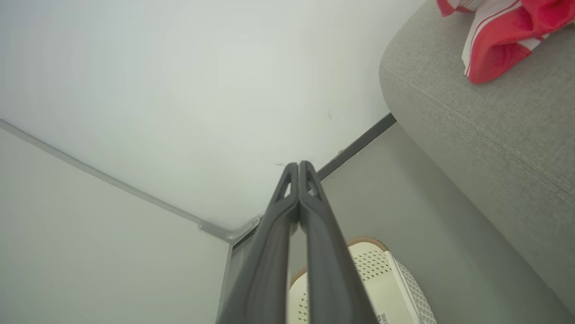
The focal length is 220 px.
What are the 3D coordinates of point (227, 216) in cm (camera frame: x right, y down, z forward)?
(-28.1, 17.0, 102.3)

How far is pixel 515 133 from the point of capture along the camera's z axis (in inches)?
6.75

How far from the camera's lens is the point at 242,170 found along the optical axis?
873mm

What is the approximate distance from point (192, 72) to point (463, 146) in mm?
683

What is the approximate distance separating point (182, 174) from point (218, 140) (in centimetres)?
22.2

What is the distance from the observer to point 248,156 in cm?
83.5

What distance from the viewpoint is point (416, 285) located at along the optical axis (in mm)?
454

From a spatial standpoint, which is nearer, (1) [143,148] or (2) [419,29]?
(2) [419,29]

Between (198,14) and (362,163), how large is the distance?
664 mm

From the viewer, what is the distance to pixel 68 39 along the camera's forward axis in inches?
22.23

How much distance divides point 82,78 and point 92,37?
0.441 feet

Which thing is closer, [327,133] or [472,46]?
[472,46]

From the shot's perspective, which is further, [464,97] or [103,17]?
[103,17]

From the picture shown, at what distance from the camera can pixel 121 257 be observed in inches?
30.29

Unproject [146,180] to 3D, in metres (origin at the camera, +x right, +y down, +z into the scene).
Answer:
(-0.565, 0.003, 0.872)

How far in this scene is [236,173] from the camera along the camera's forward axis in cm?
87.9

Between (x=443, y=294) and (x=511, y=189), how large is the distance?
0.368 m

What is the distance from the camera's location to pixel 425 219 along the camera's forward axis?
0.541 meters

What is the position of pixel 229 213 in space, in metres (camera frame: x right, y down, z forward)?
(-0.273, 0.158, 1.016)

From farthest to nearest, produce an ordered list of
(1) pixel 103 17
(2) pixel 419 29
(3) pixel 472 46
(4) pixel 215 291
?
(4) pixel 215 291 → (1) pixel 103 17 → (2) pixel 419 29 → (3) pixel 472 46

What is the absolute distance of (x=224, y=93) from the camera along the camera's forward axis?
0.686m

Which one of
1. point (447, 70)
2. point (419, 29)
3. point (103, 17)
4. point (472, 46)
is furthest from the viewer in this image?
point (103, 17)

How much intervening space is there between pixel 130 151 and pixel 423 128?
0.904m
